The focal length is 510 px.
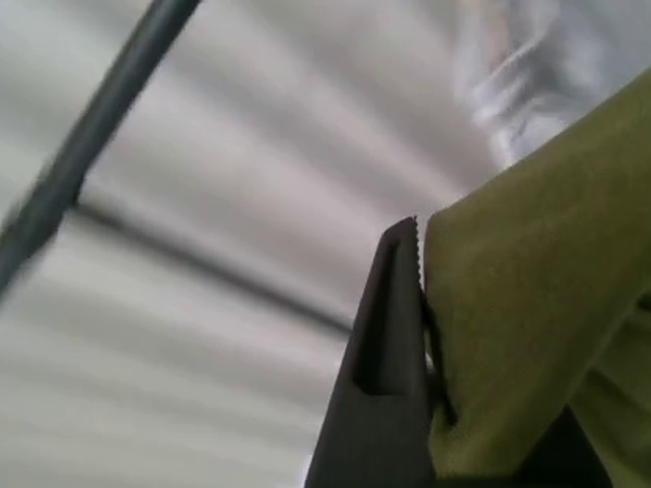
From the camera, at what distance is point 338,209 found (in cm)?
118.4

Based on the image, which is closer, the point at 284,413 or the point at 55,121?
the point at 55,121

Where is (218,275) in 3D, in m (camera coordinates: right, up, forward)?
(-0.239, -0.072, 1.185)

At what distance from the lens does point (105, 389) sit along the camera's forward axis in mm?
1262

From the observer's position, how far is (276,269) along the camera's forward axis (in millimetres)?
1226

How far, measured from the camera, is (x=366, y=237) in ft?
4.037

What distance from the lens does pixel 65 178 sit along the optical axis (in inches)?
15.61

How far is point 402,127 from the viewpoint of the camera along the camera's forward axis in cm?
110.1

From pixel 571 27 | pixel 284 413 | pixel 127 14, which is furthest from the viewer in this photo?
pixel 284 413

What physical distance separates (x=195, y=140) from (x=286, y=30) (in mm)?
274

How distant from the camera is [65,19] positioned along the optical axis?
2.740ft

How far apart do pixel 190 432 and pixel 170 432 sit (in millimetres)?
53

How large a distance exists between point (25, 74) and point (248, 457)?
1162mm

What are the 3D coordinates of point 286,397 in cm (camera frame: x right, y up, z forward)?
(-10.9, -43.8, 145.9)

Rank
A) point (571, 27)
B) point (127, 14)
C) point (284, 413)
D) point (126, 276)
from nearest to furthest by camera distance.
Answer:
1. point (571, 27)
2. point (127, 14)
3. point (126, 276)
4. point (284, 413)

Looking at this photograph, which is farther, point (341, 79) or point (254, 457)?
point (254, 457)

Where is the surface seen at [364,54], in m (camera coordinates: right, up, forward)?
(0.078, 0.373, 0.999)

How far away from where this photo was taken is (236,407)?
1.420 metres

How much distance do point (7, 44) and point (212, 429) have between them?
40.51 inches

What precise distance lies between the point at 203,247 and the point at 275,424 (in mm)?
643

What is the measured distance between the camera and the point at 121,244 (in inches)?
43.04

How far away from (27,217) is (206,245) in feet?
2.488
